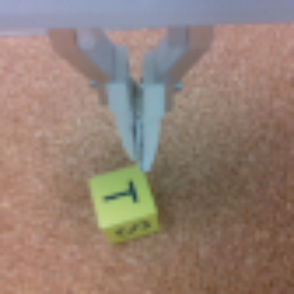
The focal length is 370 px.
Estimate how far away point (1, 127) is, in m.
0.29
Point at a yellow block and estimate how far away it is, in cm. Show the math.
Position in the image: (127, 208)
Edge pixels: (96, 211), (153, 197)
Span in pixels = √((153 − 96)² + (211 − 197)²) = 59 px
Real span ≈ 3.5 cm
Depth = focal length × real span / span in pixels = 370 × 3.5 / 59 = 21.9 cm
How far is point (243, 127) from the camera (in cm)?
27.8
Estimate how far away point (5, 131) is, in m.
0.28
